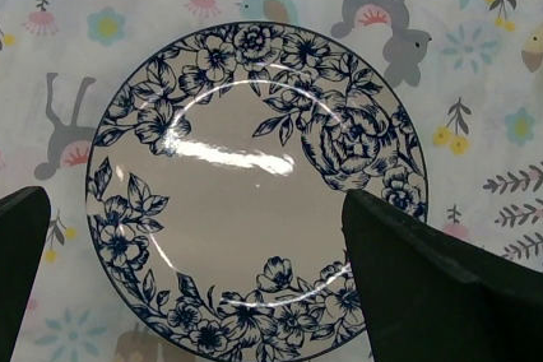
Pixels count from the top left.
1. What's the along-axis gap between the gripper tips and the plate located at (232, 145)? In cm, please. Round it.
around 12 centimetres
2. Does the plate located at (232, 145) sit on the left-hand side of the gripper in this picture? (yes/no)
no
